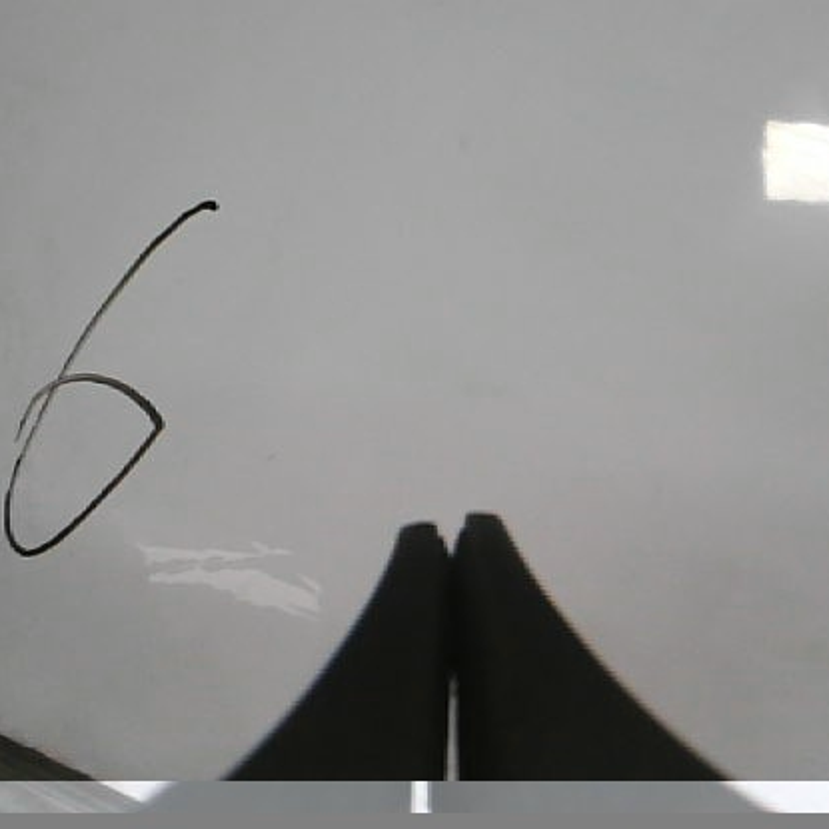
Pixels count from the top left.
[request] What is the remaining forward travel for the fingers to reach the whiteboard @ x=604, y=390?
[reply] approximately 12.9 centimeters
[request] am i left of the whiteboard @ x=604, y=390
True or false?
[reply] true
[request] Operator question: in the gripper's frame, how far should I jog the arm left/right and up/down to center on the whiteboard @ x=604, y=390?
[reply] right: 4.0 centimeters / down: 3.2 centimeters
